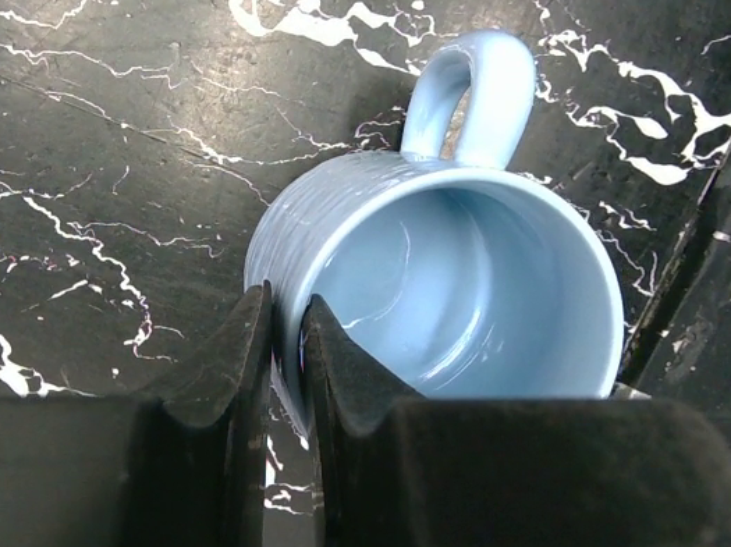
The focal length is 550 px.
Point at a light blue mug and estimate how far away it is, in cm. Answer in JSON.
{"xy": [461, 272], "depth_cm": 19.6}
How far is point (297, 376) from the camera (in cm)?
13.5
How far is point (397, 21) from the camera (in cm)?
21.7
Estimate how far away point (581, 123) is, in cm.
22.5
